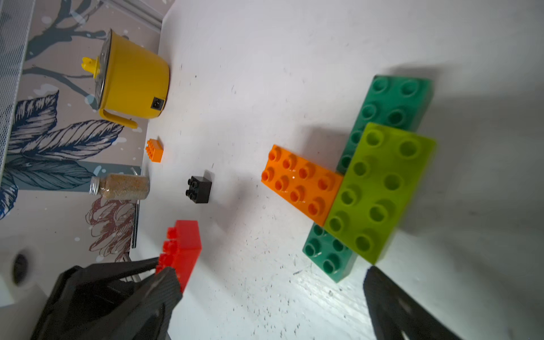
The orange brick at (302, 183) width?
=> roughly 3.0 cm
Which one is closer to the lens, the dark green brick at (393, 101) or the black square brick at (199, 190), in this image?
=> the dark green brick
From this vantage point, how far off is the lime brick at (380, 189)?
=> roughly 9.8 cm
